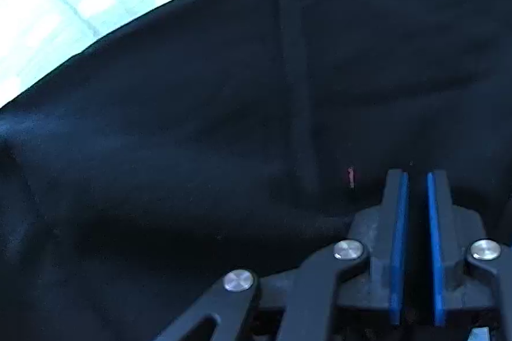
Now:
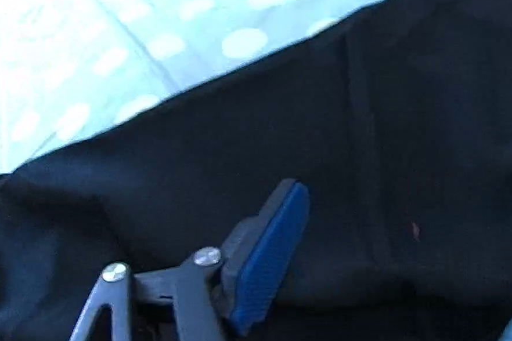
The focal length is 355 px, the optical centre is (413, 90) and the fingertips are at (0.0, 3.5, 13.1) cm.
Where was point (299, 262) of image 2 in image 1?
[218, 209]
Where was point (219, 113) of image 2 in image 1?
[141, 59]
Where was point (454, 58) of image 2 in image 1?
out of view
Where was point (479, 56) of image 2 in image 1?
out of view
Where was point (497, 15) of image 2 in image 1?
out of view
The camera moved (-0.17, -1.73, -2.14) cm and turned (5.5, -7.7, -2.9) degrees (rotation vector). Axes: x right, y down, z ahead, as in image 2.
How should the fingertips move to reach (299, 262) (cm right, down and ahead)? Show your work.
Match in image 1: (218, 209)
Lens distortion: too large to triangulate
Depth by eye: about 12.1 cm
Right of the camera: about -4.4 cm
Down from the camera: about 6.7 cm
Offset = (right, down, depth) - fingertips = (-4.4, 6.7, 12.1) - (0.0, 3.5, 13.1) = (-4.4, 3.2, -1.0) cm
Is that point where the fingertips would close? no
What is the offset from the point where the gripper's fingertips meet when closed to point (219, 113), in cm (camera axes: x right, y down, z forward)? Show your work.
Match in image 1: (141, 59)
Lens distortion: too large to triangulate
Depth by eye: about 16.5 cm
Right of the camera: about -10.2 cm
Down from the camera: about 1.2 cm
Offset = (right, down, depth) - fingertips = (-10.2, 1.2, 16.5) - (0.0, 3.5, 13.1) = (-10.2, -2.3, 3.4) cm
Is that point where the fingertips would close? no
